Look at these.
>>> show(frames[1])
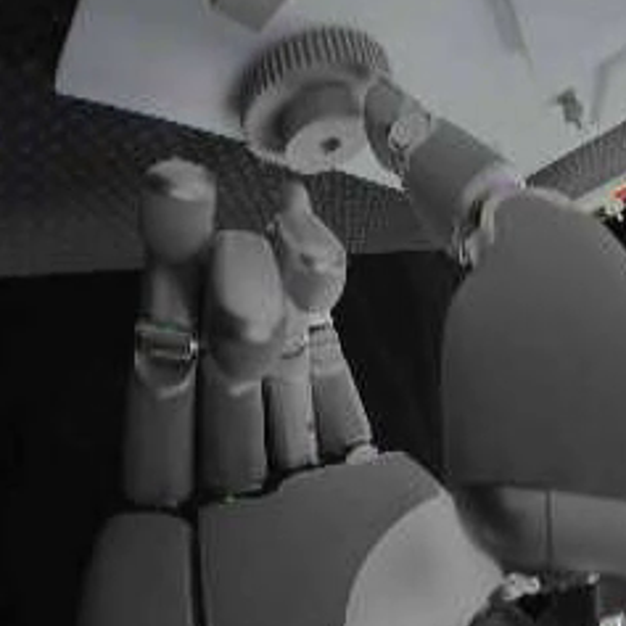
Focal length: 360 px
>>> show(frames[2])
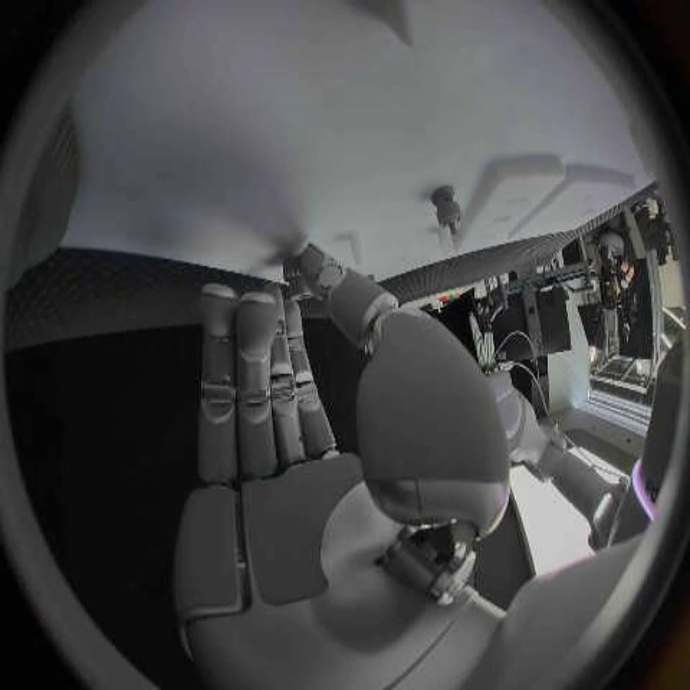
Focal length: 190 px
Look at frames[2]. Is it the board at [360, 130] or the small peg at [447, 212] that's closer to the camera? The board.
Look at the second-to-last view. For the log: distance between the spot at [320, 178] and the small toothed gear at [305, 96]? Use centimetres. 10 centimeters.
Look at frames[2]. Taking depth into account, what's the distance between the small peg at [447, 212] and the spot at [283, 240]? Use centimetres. 9 centimeters.
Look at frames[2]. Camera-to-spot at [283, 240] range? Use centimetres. 10 centimeters.
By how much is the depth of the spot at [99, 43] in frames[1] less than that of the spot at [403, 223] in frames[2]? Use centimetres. 4 centimeters.
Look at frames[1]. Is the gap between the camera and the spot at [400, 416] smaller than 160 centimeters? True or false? True.
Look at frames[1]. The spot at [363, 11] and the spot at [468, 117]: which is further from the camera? The spot at [468, 117].
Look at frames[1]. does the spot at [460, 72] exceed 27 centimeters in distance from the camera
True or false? False.
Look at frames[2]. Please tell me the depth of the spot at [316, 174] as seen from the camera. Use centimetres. 6 centimeters.
